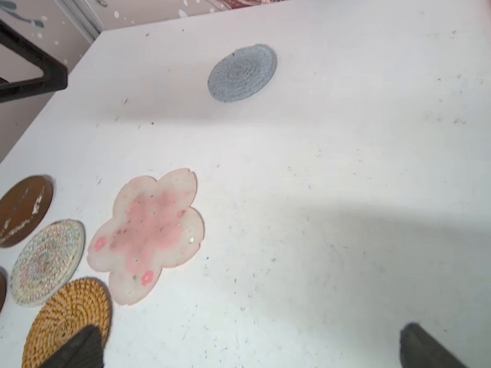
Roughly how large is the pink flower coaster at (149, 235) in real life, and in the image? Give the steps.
Real size ≈ 14.5 cm
Edge pixels: (98, 271), (197, 188)
Size in pixels = √((197 − 98)² + (271 − 188)²) = 129 px
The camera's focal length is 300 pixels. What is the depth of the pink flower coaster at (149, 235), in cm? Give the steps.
Depth = focal length × real size ÷ size in pixels = 300 × 14.5 ÷ 129 = 33.7 cm
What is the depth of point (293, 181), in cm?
31.9
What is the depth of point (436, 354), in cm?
7.8
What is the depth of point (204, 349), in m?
0.262
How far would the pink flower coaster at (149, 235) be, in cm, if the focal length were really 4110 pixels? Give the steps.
Depth = focal length × real size ÷ size in pixels = 4110 × 14.5 ÷ 129 = 462.0 cm
